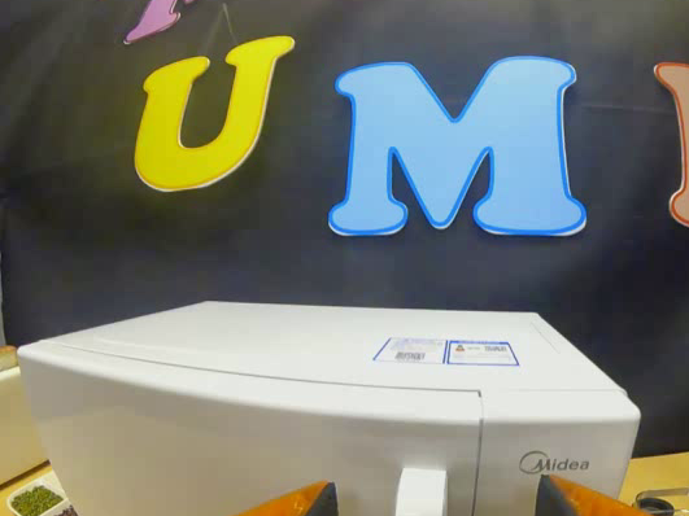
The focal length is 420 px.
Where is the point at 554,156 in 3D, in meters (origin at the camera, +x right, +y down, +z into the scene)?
(0.257, -0.159, 0.482)

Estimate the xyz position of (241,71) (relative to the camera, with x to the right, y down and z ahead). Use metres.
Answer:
(-0.189, -0.364, 0.648)

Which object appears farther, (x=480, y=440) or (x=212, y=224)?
(x=212, y=224)

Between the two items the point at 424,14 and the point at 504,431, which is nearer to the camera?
the point at 504,431

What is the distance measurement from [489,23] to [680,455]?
0.773 meters

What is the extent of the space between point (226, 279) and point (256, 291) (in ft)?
0.180

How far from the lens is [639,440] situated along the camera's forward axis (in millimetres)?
408

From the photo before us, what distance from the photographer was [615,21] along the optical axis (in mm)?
460

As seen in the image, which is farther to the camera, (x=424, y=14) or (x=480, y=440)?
(x=424, y=14)

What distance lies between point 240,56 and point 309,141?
263 millimetres

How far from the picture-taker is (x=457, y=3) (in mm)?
546

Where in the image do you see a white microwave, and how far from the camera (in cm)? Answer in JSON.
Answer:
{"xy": [271, 444], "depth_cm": 16.1}

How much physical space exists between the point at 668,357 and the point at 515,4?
2.108 feet

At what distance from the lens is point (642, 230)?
439 mm

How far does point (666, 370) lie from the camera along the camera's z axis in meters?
0.410

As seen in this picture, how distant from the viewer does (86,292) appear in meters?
0.688

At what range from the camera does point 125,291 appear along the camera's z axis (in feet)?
2.189

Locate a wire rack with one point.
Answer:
(687, 511)

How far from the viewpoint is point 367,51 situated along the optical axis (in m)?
0.584
